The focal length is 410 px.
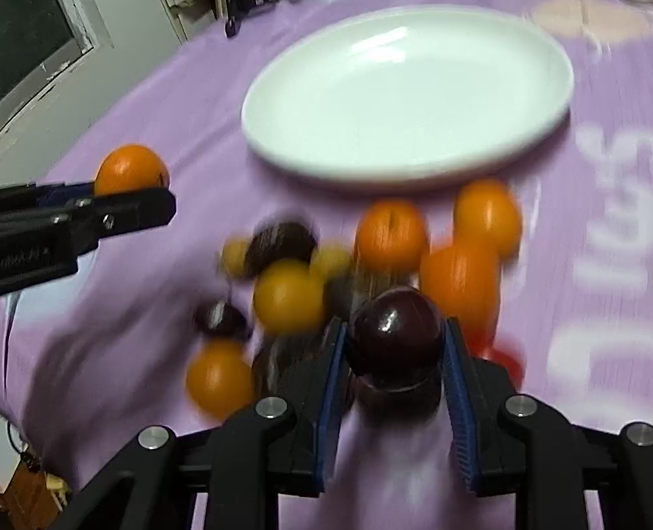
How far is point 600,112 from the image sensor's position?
231 mm

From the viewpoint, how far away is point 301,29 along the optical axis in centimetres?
47.7

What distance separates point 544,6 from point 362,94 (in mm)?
294

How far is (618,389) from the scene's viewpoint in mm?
132

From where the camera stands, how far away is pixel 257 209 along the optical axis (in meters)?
0.270

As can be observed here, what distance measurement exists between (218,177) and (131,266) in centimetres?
9.6

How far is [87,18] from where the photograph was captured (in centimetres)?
104.6

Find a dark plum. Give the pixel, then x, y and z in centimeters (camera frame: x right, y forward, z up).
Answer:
(396, 333), at (1.8, 10.2, -1.8)

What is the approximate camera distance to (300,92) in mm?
335

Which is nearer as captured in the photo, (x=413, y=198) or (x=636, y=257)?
(x=636, y=257)

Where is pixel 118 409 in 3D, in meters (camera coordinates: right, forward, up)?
(-0.121, 0.198, -0.082)

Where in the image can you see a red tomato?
[504,358]

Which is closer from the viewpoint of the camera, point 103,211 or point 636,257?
point 103,211

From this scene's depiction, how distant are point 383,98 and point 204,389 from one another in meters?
0.249

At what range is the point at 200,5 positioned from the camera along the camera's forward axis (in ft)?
4.495

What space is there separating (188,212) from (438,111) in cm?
19.9

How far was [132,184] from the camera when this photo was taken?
166 millimetres

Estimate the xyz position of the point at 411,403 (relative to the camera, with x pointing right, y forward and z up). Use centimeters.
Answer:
(3.4, 16.2, -5.9)

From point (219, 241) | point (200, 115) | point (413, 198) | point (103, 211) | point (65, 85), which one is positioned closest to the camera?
point (103, 211)
